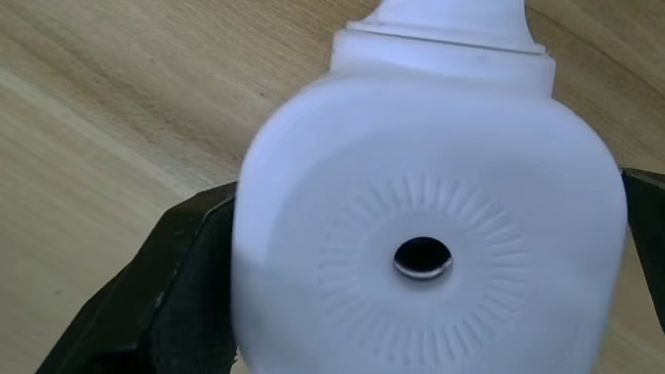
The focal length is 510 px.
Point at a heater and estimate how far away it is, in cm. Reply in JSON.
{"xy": [427, 268], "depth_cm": 7.8}
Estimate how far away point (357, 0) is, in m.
0.11
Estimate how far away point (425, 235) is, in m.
0.07
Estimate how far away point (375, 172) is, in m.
0.07
